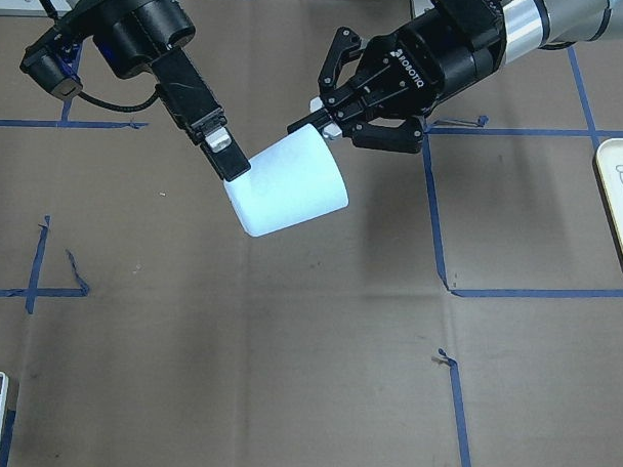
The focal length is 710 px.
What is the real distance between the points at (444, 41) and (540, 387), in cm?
44.4
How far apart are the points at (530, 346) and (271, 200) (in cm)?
43.6
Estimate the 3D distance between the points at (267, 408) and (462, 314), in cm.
25.5
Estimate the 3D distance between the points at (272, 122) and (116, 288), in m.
0.304
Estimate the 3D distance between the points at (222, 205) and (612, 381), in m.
0.507
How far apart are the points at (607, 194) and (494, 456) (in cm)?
38.2
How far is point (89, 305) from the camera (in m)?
0.835
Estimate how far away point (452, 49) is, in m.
0.585
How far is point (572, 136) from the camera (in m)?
0.990
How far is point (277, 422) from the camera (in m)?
0.777
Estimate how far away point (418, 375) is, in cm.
81.1
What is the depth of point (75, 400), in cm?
78.1
